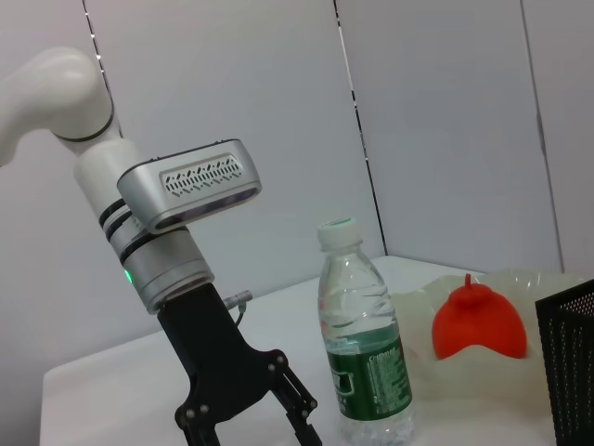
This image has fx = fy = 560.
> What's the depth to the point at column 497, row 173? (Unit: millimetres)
I'd say 737 mm.
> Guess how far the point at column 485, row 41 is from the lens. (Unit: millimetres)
Somewhere near 693 mm.
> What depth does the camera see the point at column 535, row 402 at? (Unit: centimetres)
It's roughly 45.4 cm from the lens.
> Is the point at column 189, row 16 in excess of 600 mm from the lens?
Yes.
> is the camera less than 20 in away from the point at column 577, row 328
Yes.
